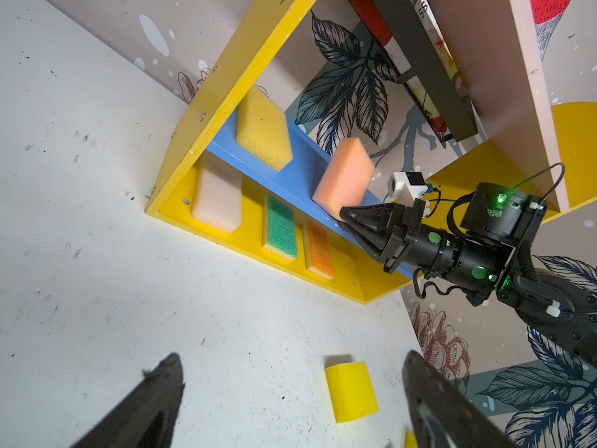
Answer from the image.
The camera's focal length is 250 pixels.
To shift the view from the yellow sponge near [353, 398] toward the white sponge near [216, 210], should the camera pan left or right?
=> Left
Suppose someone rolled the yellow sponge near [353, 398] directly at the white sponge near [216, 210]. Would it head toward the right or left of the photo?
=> Left
